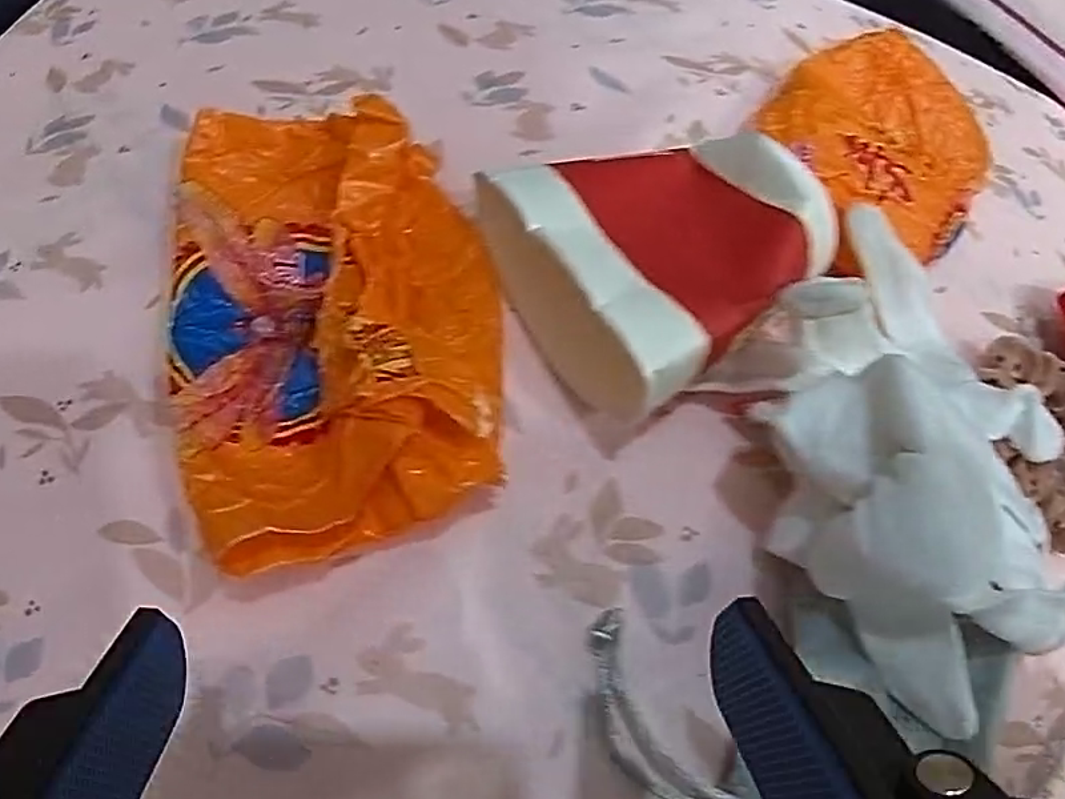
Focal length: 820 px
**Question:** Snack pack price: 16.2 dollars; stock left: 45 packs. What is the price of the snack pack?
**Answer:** 16.2 dollars

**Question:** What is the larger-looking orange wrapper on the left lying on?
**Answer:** It is lying on a pink cloth printed with leaves and rabbits.

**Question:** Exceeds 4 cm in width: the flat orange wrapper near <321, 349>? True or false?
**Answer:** true

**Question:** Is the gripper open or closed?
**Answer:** The gripper is open, with its two jaws wide apart.

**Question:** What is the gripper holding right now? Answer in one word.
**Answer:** Nothing

